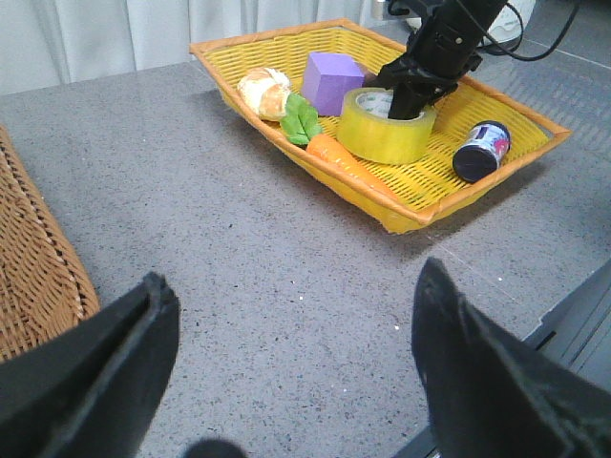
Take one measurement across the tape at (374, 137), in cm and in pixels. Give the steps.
Physical span ≈ 10.3 cm
Edge pixels: (342, 114), (427, 139)
Apparent span = sqrt((427 - 342)^2 + (139 - 114)^2) = 89 px
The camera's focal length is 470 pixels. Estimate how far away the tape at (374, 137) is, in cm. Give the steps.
Depth = focal length * physical span / apparent span = 470 * 10.3 / 89 = 54.4 cm
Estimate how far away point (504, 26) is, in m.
0.88
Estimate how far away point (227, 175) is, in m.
0.52
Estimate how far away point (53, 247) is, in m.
0.32
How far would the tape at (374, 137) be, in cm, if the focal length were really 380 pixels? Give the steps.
Depth = focal length * physical span / apparent span = 380 * 10.3 / 89 = 44.0 cm
